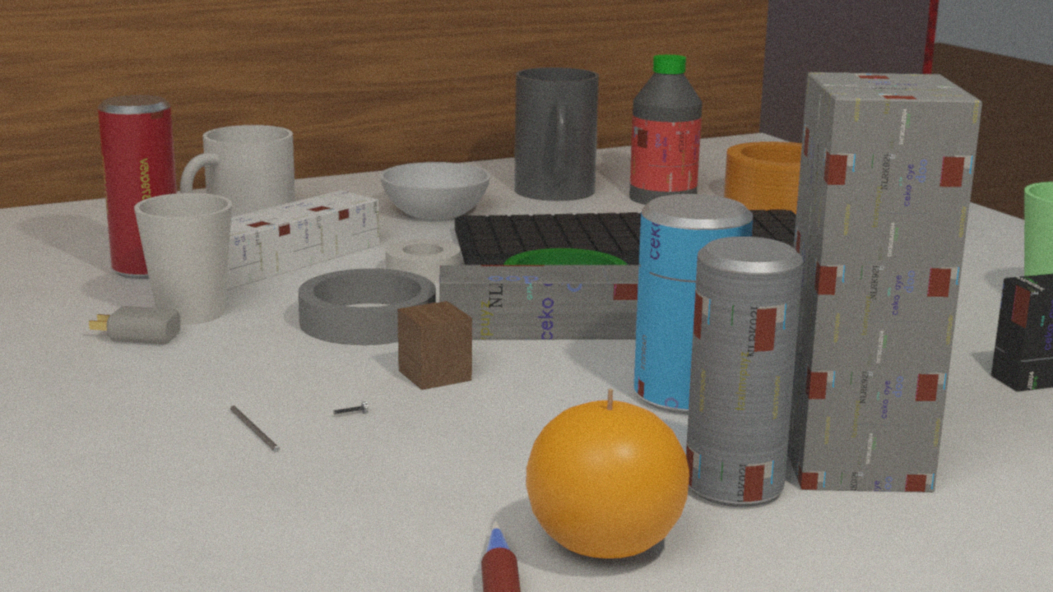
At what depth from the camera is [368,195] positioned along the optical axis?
1318mm

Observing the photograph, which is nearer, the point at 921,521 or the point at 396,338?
the point at 921,521

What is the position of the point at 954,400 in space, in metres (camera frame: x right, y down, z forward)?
(0.267, 0.065, 0.869)

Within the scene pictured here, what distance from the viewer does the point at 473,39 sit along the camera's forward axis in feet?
4.711

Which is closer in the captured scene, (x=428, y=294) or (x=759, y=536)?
(x=759, y=536)

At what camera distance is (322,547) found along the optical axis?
68.2cm

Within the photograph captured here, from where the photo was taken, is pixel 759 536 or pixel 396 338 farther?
pixel 396 338

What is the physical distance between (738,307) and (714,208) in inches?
5.82

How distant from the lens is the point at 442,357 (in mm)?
871

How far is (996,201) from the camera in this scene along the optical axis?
4.008 meters

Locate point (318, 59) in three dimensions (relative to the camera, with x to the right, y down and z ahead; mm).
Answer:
(-204, -232, 1368)

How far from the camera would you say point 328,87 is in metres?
1.381

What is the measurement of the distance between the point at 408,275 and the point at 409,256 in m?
0.061

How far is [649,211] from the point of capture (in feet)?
2.696

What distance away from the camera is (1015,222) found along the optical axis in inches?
49.70

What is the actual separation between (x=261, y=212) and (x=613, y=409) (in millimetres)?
523

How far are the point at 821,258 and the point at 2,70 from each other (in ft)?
2.739

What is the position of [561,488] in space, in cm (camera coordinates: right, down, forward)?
(1.6, 8.9, 64.5)

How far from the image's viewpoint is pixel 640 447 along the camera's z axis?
2.116 ft

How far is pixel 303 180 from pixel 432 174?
0.498 ft

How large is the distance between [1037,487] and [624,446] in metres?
0.259
